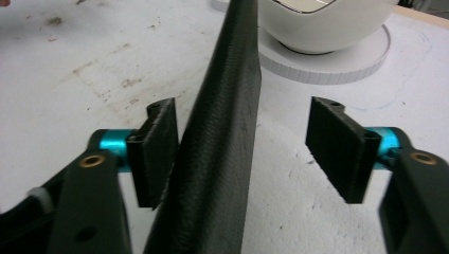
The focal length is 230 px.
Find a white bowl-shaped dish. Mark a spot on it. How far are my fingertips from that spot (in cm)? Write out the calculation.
Where the fingertips would meet: at (242, 140), depth ≈ 11.2 cm
White bowl-shaped dish: at (320, 29), depth ≈ 19.8 cm
Ahead = object depth - fingertip depth = 19.8 - 11.2 = 8.6 cm
Right of the fingertips ≈ 7.4 cm
Down from the fingertips ≈ -9.1 cm
Straight-line distance = sqrt(ahead^2 + right^2 + down^2) = sqrt(8.6^2 + 7.4^2 + (-9.1)^2) = 14.5 cm
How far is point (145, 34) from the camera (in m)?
0.312
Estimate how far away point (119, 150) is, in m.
0.081
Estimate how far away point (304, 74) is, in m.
0.235
